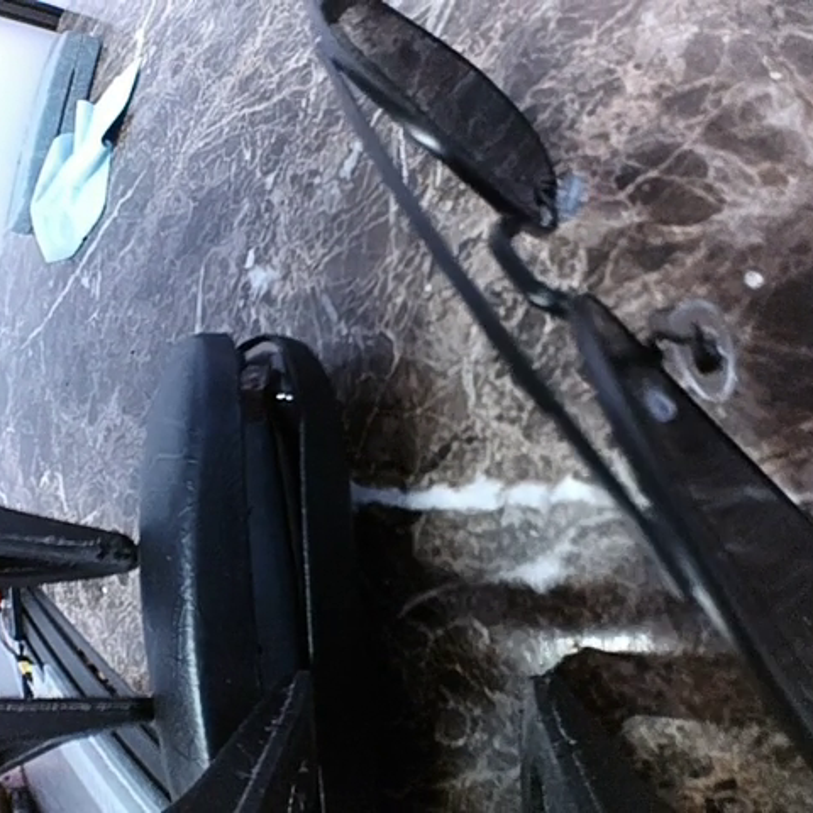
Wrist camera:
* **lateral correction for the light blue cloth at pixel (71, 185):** left
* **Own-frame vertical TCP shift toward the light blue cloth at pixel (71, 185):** up
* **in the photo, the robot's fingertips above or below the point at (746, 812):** above
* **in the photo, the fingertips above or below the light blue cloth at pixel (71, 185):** below
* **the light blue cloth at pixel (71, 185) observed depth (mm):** 295
